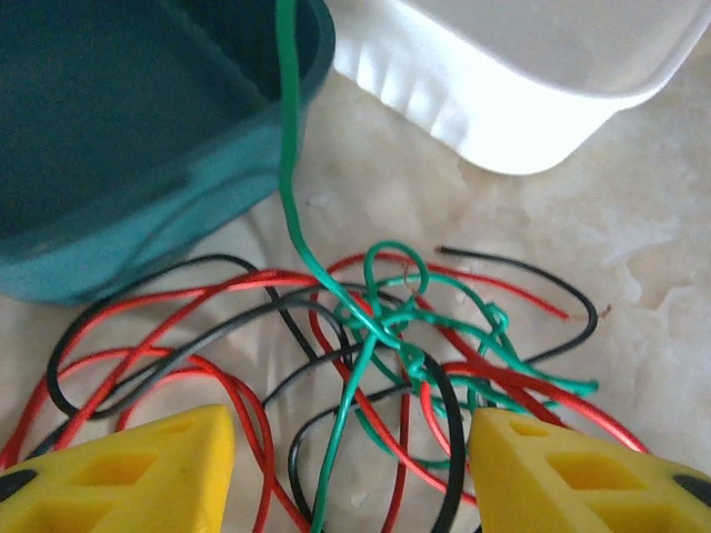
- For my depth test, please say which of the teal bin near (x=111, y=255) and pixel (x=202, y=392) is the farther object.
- pixel (x=202, y=392)
